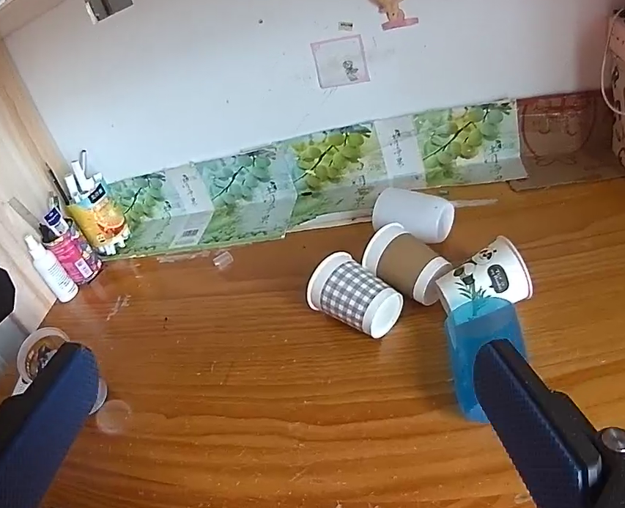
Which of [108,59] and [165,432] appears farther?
[108,59]

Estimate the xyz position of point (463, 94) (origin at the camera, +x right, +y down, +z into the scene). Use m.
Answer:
(0.218, -0.222, 0.591)

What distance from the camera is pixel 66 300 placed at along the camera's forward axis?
2.327 ft

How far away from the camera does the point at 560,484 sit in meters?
0.07

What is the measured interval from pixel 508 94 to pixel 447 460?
0.49 metres

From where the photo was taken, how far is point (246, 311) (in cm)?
57.1

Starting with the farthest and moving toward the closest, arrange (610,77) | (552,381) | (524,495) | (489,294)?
(610,77)
(489,294)
(552,381)
(524,495)

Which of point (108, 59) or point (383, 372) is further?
point (108, 59)

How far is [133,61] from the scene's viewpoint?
24.48 inches

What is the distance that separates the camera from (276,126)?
670 mm

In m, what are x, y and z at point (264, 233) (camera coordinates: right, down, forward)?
(-0.073, -0.031, 0.689)

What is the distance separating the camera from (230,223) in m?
0.74

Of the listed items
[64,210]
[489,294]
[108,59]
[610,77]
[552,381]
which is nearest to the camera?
[552,381]

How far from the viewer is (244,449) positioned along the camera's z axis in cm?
41.8

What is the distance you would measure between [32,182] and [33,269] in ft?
0.51

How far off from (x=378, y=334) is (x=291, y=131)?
0.35 m

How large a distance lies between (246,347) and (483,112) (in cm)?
45.6

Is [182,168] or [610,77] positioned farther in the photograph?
[182,168]

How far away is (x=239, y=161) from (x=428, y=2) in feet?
1.27

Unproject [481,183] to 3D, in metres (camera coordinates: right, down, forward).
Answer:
(0.248, -0.099, 0.626)

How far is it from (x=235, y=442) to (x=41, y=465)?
383 millimetres

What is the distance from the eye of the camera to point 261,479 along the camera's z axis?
38.6 centimetres

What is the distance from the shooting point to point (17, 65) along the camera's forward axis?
2.101ft
